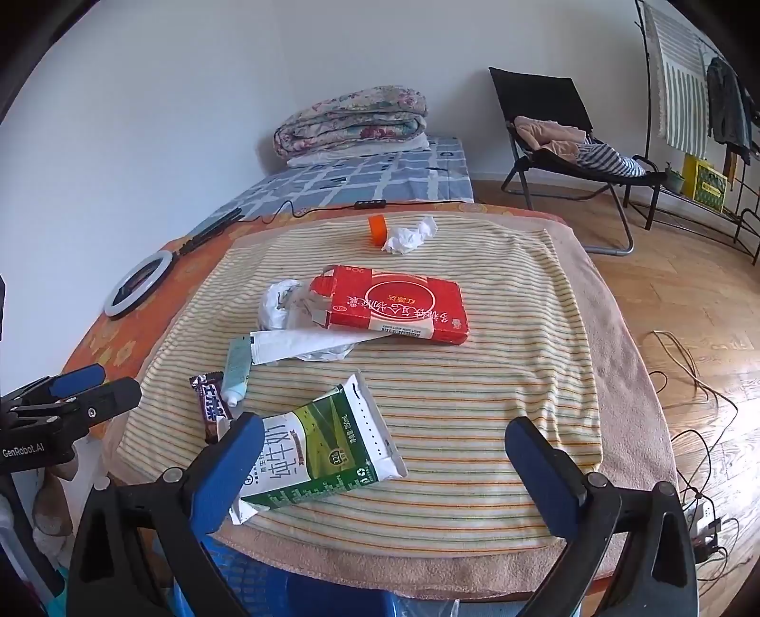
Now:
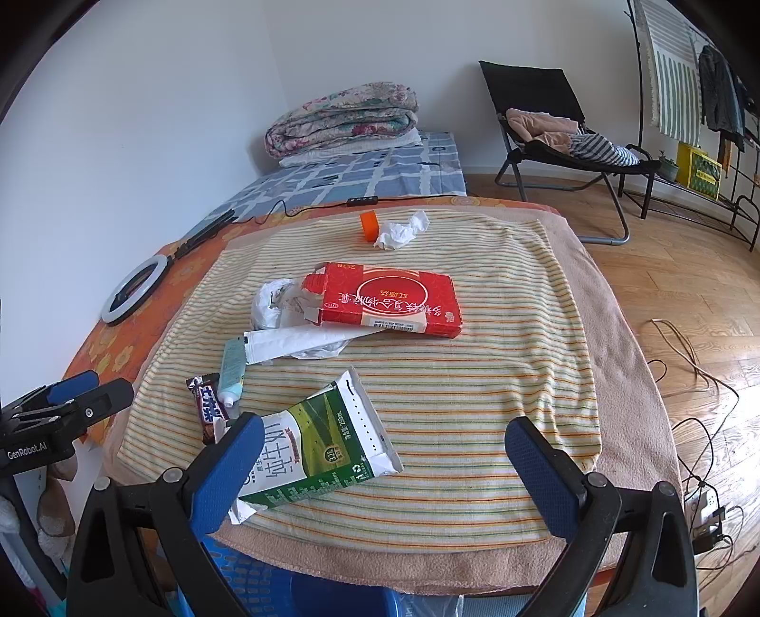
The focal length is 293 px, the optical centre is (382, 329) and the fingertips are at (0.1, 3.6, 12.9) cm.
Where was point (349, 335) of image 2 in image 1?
[356, 339]
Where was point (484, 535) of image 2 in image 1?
[485, 540]
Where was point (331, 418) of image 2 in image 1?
[337, 421]
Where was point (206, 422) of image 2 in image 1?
[209, 421]
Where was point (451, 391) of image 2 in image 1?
[456, 397]
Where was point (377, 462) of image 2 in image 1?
[381, 467]
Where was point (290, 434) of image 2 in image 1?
[295, 436]
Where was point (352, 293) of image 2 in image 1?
[360, 296]
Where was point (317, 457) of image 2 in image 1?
[321, 460]
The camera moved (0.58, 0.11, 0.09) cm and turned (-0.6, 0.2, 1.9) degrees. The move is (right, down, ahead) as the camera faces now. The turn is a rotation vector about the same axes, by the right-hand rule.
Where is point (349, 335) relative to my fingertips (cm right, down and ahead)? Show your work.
In image 1: (356, 339)
Lens distortion: small
Without the rotation = (356, 339) rotated by (0.6, -0.2, -1.9) degrees = (355, 337)
Disparity in x = 355 - 349 = 6 px, too small to triangulate
Depth by eye ≈ 27.7 cm
Right of the camera = (x - centre x) · depth / focal length = (349 - 382) · 27.7 / 293 = -3.1 cm
Down from the camera = (y - centre y) · depth / focal length = (335 - 329) · 27.7 / 293 = 0.6 cm
Offset = (right, down, depth) - fingertips = (-3.1, 0.6, 27.7) - (0.1, 3.6, 12.9) = (-3.2, -3.0, 14.8) cm
Would closing now pinch that exact spot? no
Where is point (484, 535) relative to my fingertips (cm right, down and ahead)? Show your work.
In image 1: (485, 540)
Lens distortion: too large to triangulate
Depth by eye ≈ 16.0 cm
Right of the camera ≈ 7.2 cm
Down from the camera ≈ 14.5 cm
Offset = (right, down, depth) - fingertips = (7.2, 14.5, 16.0) - (0.1, 3.6, 12.9) = (7.1, 10.9, 3.1) cm
Would closing now pinch that exact spot? no
